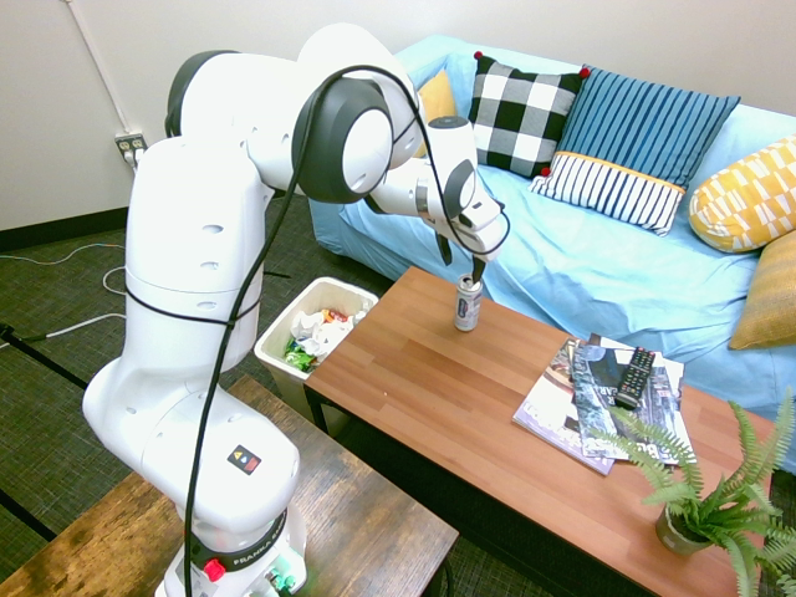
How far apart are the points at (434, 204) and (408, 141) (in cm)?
21.6
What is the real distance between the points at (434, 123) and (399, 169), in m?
0.098
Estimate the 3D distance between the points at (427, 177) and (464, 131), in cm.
10.3
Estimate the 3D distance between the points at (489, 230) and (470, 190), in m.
0.104
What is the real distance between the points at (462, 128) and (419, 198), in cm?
13.3
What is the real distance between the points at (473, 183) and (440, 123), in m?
0.109
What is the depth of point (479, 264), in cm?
98.1
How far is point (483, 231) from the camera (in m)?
0.885
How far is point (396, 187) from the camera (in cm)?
79.7
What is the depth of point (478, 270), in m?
0.996
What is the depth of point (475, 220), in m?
0.869
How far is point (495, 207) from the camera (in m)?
0.884
